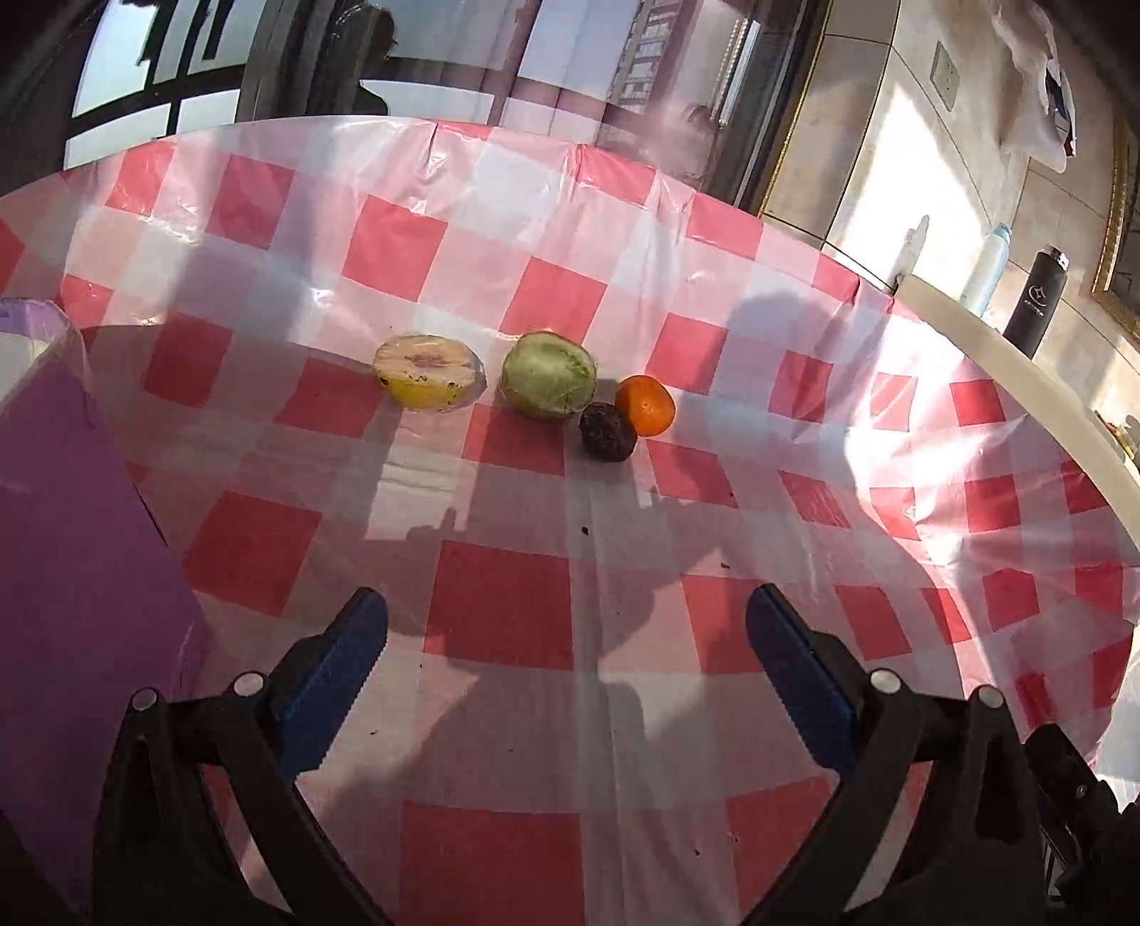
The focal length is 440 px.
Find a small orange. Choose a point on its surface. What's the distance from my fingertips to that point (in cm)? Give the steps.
Where the fingertips would meet: pixel (567, 583), depth ≈ 13.1 cm
Small orange: pixel (643, 399), depth ≈ 27.5 cm
Ahead = object depth − fingertip depth = 27.5 − 13.1 = 14.4 cm
Right of the fingertips ≈ 4.7 cm
Down from the fingertips ≈ -7.9 cm
Distance = √(ahead² + right² + down²) = √(14.4² + 4.7² + (-7.9)²) = 17.1 cm
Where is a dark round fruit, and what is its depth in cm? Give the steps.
Pixel: (607, 435)
Edge pixels: (583, 410), (629, 456)
Size in pixels = √((629 − 583)² + (456 − 410)²) = 65 px
True size ≈ 3.7 cm
Depth = focal length × true size / size in pixels = 440 × 3.7 / 65 = 25.0 cm
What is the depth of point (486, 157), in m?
0.20
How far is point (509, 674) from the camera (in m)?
0.15
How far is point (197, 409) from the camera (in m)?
0.19
